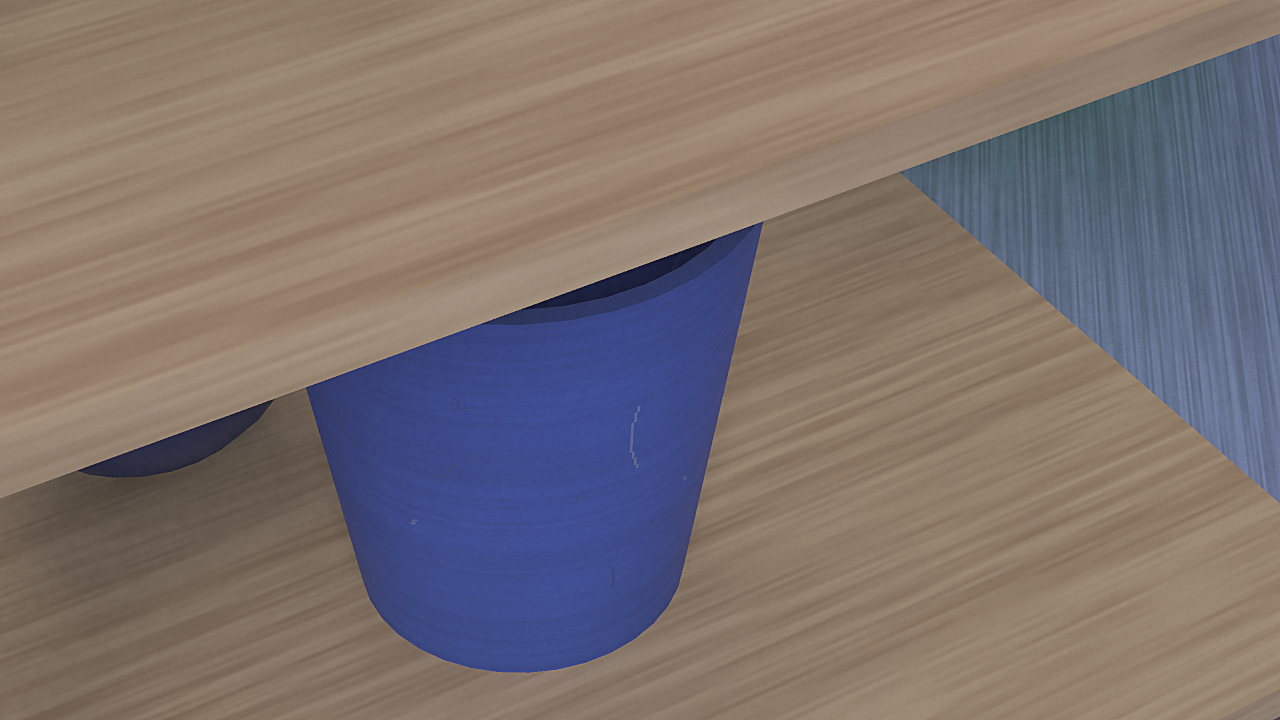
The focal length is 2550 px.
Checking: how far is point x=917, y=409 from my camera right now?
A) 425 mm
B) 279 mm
A
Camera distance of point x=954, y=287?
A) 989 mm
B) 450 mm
B
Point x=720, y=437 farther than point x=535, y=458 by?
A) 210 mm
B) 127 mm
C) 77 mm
C
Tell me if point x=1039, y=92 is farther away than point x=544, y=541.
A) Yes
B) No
B
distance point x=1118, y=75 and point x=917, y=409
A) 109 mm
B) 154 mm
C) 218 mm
B
